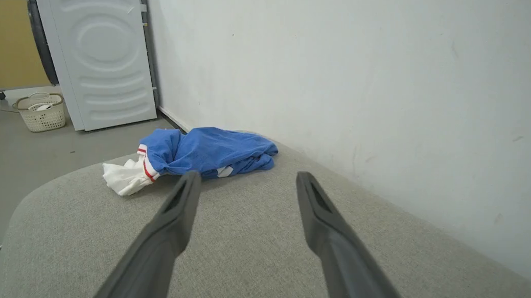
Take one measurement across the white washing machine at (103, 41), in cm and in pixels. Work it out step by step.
True span ≈ 44.8 cm
Endpoints: (50, 48), (144, 36)
Apparent span = √((144 - 50)² + (48 - 36)²) = 95 px
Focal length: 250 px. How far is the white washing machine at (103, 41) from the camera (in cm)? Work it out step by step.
Depth = focal length × true span / apparent span = 250 × 44.8 / 95 = 117.9 cm
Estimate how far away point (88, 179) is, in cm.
43.4
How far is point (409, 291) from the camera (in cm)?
24.3
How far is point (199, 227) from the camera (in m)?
0.312
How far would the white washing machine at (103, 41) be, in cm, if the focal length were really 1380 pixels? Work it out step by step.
Depth = focal length × true span / apparent span = 1380 × 44.8 / 95 = 650.8 cm
